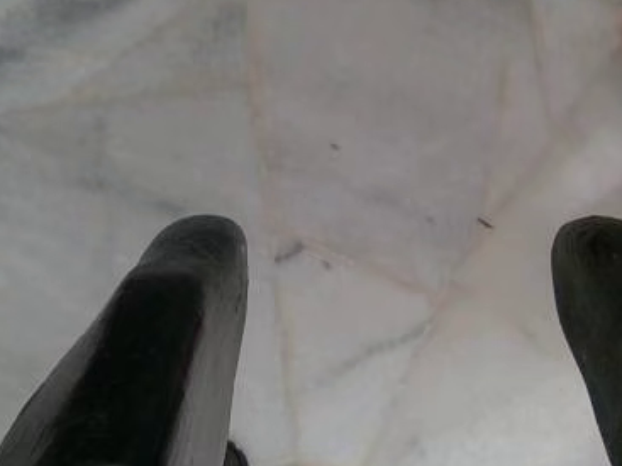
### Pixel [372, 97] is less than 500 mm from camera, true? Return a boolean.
false

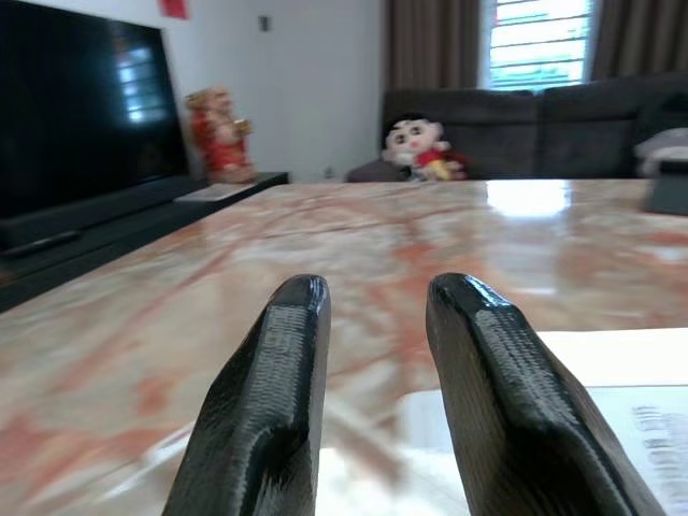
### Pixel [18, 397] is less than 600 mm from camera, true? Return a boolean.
true

